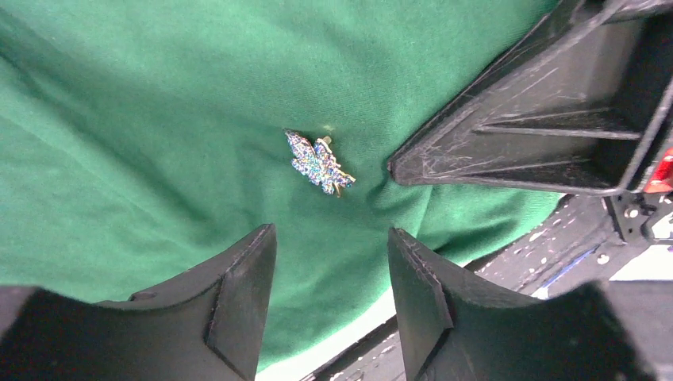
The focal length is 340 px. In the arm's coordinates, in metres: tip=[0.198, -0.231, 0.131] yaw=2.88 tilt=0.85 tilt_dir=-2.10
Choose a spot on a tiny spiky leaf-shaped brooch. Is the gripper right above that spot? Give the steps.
Tiny spiky leaf-shaped brooch: pixel (320, 163)
Going straight down, the gripper lands at: (304, 218)
Offset right in the picture ≈ 0.000 m
Offset up in the picture ≈ 0.031 m
Picture right, in the arm's axes = (cos(yaw), sin(yaw)) = (cos(2.88), sin(2.88)) = (-0.966, 0.259)
Picture up, in the arm's axes = (-sin(yaw), cos(yaw)) = (-0.259, -0.966)
Move = offset right × picture right + offset up × picture up = 0.000 × (-0.966, 0.259) + 0.031 × (-0.259, -0.966) = (-0.008, -0.030) m
Goal = tip + move = (0.198, -0.231) + (-0.008, -0.030) = (0.190, -0.261) m
Length of the move = √((-0.008)² + (-0.030)²) = 0.031 m
Lined up (within 0.02 m)? 0.031 ≥ 0.02, so no
